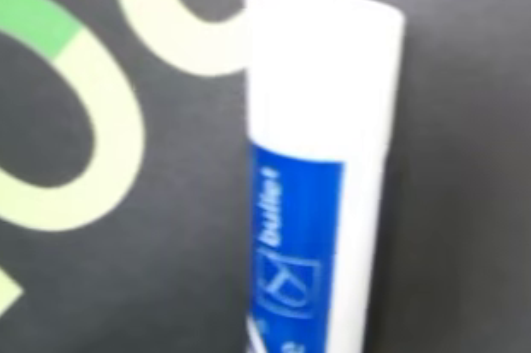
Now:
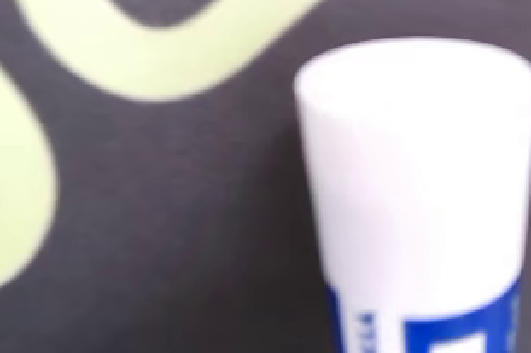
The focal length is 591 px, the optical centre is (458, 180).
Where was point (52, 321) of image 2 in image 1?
[136, 244]
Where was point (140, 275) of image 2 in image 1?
[199, 209]
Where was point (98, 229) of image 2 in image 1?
[170, 172]
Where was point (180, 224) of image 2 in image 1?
[227, 169]
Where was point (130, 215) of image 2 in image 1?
[193, 162]
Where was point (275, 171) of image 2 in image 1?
hidden
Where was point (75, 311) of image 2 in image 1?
[153, 236]
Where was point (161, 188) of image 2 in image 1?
[214, 141]
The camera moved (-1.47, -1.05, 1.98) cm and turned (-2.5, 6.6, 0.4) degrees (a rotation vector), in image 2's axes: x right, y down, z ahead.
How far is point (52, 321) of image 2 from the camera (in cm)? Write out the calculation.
Match in image 1: (136, 244)
Lens distortion: small
Without the rotation = (136, 244) rotated by (2.5, -6.6, -0.4) degrees = (43, 224)
Disparity in y = 224 - 321 = -97 px
Pixels from centre = 224 - 180 = 44 px
Depth = (focal length × move down - pixels from centre × move ahead) / disparity = (591 × (-1.05) - 44 × 1.98) / (-97) = (-620.55 - 87.12) / (-97) = -707.67 / (-97) = 7.3 cm
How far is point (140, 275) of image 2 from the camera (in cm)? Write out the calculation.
Match in image 1: (199, 209)
Lens distortion: small
Without the rotation = (199, 209) rotated by (2.5, -6.6, -0.4) degrees = (114, 186)
Disparity in y = 186 - 275 = -89 px
Pixels from centre = 186 - 180 = 6 px
Depth = (focal length × move down - pixels from centre × move ahead) / disparity = (591 × (-1.05) - 6 × 1.98) / (-89) = (-620.55 - 11.88) / (-89) = -632.43 / (-89) = 7.1 cm
